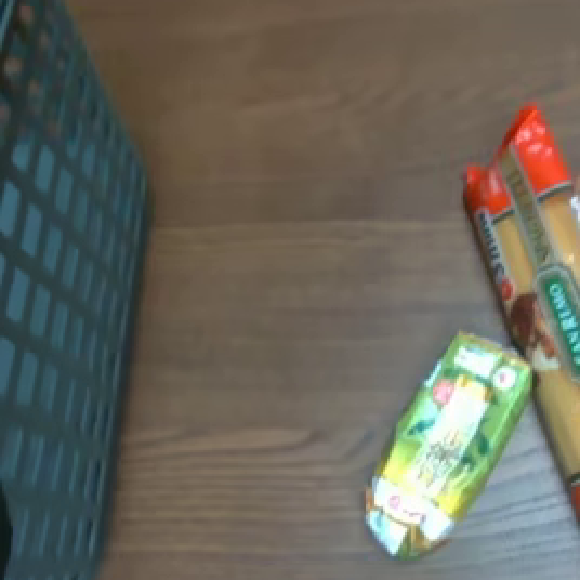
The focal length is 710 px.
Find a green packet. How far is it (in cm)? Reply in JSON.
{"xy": [457, 423], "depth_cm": 45.0}
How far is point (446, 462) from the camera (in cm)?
43.9
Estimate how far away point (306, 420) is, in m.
0.49
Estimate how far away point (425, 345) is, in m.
0.51
